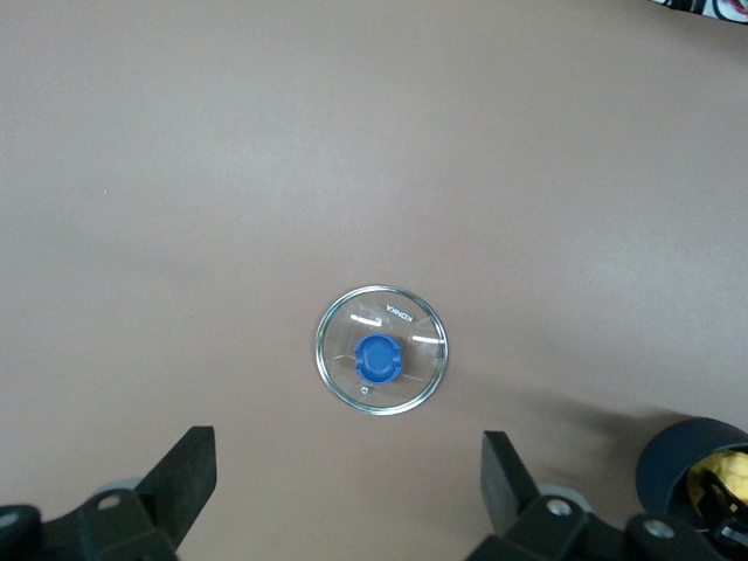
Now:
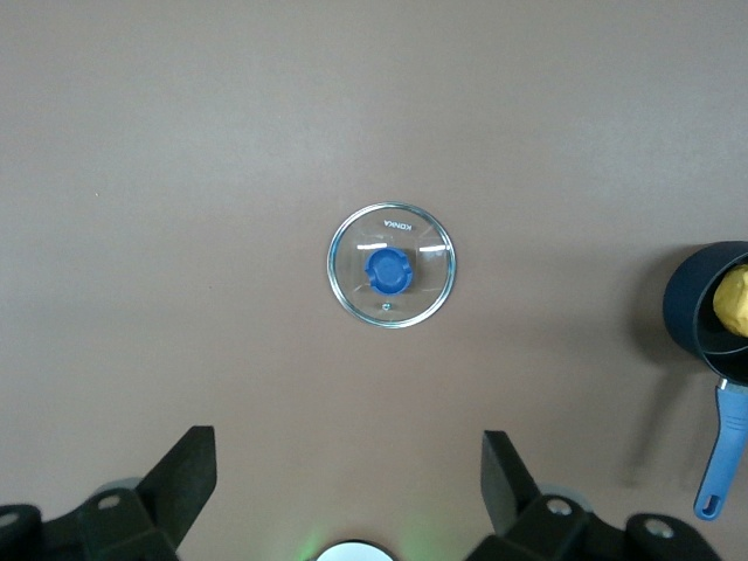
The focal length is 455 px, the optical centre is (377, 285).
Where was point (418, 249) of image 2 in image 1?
[412, 337]
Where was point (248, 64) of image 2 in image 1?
[296, 115]
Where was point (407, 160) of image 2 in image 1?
[425, 251]
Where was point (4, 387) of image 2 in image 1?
out of view
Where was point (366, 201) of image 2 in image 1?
[372, 279]
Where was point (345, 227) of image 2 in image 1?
[346, 299]
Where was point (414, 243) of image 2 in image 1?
[409, 331]
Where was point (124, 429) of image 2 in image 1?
[54, 438]
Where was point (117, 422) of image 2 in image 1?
[49, 428]
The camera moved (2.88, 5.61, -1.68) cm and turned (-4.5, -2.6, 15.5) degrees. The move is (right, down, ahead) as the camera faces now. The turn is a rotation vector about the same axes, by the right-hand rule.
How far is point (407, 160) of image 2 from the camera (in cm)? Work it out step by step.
Match in image 1: (425, 251)
Lens distortion: small
With the camera's turn undone = (425, 251) rotated by (4.5, 2.6, -15.5) degrees = (430, 200)
Shift in y = 200 − 160 = 40 px
Pixels from centre = 200 − 285 = -85 px
Depth = (focal length × move down − pixels from centre × move ahead) ÷ shift = (455 × 5.61 − (-85) × (-1.68)) ÷ 40 = (2552.55 − 142.8) ÷ 40 = 2409.75 ÷ 40 = 60.2 cm
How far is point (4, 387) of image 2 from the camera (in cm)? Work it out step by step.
Match in image 1: out of view, so can't triangulate
Estimated depth ≈ 71.3 cm
